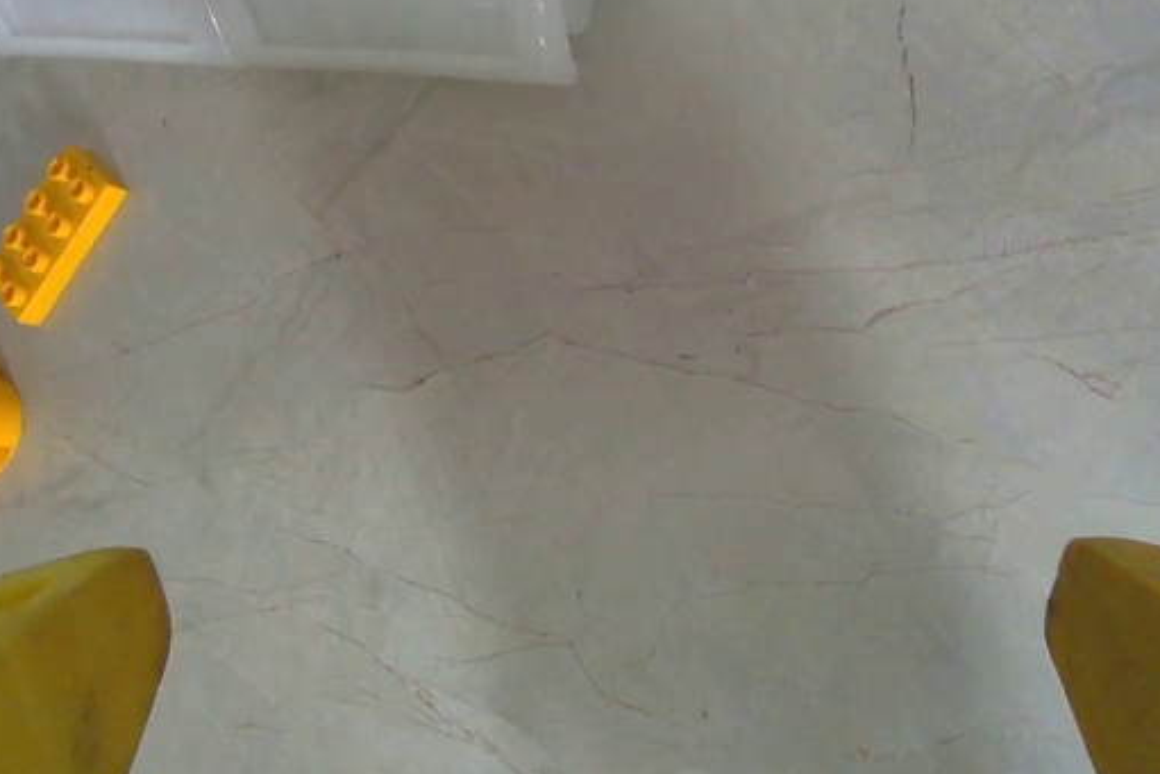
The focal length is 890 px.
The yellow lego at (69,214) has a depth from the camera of 13.2 inches.
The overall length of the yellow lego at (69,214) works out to 2.6 inches.
